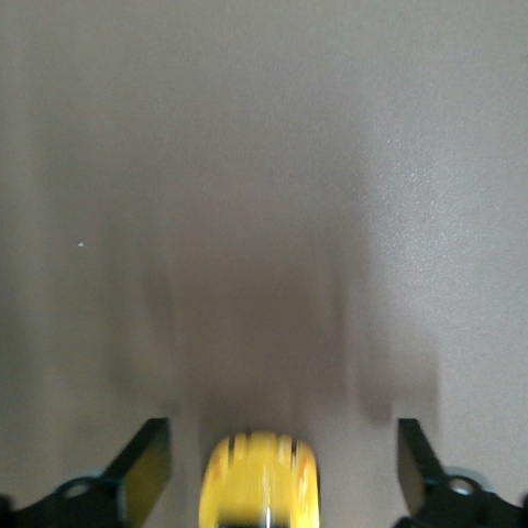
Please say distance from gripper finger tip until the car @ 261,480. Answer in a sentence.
The straight-line distance between the gripper tips and the car @ 261,480 is 2.0 cm.
